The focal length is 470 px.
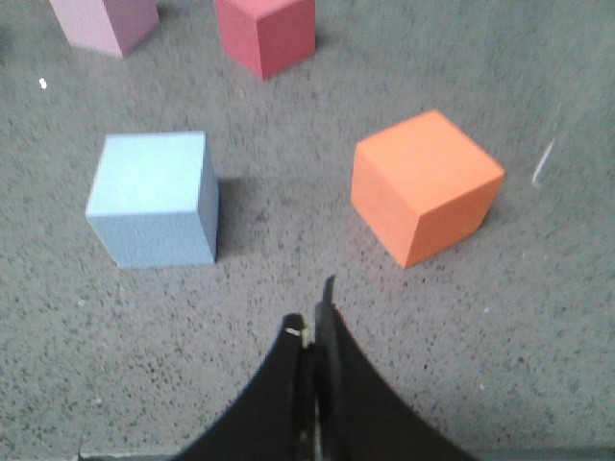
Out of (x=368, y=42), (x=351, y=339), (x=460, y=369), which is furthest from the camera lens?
(x=368, y=42)

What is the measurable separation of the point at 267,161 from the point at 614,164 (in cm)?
25.2

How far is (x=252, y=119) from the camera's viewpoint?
1.240ft

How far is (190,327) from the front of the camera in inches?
10.85

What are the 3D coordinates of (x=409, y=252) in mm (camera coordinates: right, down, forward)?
(62, 19, 277)

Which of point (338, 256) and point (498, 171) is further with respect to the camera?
point (338, 256)

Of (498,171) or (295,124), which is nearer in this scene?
(498,171)

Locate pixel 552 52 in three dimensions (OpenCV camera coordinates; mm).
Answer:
(221, -149, 426)

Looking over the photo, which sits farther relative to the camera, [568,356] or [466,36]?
[466,36]

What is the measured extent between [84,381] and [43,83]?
0.272m

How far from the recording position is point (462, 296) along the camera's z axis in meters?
0.285

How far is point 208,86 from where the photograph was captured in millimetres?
402

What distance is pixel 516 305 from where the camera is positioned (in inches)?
11.05

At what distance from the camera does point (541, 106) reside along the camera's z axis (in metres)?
0.384

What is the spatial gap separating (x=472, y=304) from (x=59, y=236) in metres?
0.266

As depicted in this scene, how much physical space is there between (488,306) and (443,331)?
33 millimetres

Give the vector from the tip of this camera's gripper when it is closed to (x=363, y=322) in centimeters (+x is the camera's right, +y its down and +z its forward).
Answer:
(3.1, 2.8, 15.9)

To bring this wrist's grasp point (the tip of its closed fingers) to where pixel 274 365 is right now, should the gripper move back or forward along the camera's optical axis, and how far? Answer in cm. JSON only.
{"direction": "back", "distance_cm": 2.9}

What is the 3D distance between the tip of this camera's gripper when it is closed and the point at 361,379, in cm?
3.5

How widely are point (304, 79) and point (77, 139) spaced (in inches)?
7.41

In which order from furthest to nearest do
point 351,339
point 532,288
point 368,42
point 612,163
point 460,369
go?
point 368,42 > point 612,163 > point 532,288 > point 460,369 > point 351,339

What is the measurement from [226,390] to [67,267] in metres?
0.132

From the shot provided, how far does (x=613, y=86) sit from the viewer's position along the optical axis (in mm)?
397

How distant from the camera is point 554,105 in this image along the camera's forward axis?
38.4 cm

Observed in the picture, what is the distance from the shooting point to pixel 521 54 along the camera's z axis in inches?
16.73

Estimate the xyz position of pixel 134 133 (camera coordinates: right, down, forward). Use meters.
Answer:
(-0.132, -0.066, 0.369)

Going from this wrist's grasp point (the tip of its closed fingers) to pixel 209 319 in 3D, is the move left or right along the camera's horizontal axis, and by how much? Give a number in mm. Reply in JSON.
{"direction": "left", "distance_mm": 59}
